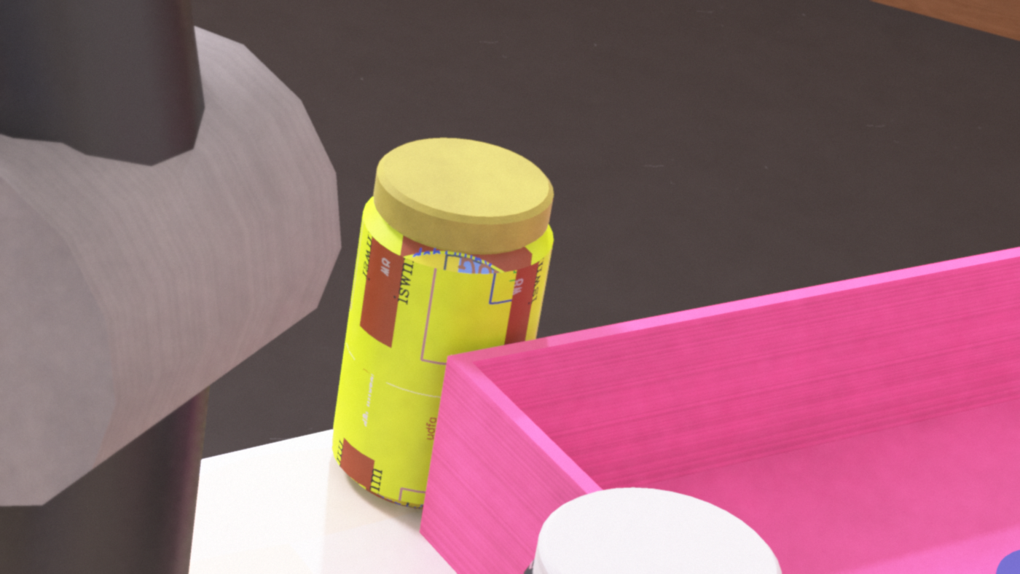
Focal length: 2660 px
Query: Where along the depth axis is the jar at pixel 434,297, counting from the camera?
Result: 926 millimeters
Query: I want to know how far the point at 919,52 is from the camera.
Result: 3407 millimeters
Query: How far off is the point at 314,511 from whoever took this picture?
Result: 964 millimeters
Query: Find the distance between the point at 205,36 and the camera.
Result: 735 millimeters
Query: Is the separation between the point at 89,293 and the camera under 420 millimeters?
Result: no
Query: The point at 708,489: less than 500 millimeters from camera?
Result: no
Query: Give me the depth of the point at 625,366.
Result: 968 millimeters
